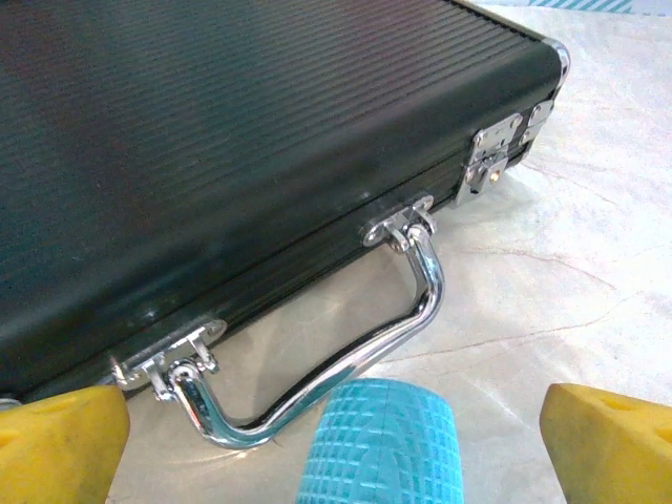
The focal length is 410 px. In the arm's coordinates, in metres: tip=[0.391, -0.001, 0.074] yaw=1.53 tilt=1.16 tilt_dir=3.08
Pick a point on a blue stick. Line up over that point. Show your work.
Blue stick: pixel (380, 442)
Spot straight below the gripper: (331, 431)
Gap right in the image ~ 0.012 m
Gap up in the image ~ -0.004 m
Image right, in the arm's axes = (cos(yaw), sin(yaw)) = (cos(1.53), sin(1.53)) = (0.041, 0.999)
Image up, in the arm's axes = (-sin(yaw), cos(yaw)) = (-0.999, 0.041)
Move = gap right * image right + gap up * image up = 0.012 * (0.041, 0.999) + (-0.004) * (-0.999, 0.041) = (0.004, 0.012) m
New position = tip + move = (0.391, -0.001) + (0.004, 0.012) = (0.395, 0.011) m
Length of the move = sqrt(0.004**2 + 0.012**2) = 0.013 m
Lined up to begin with (within 0.02 m)? 0.013 < 0.02, so yes
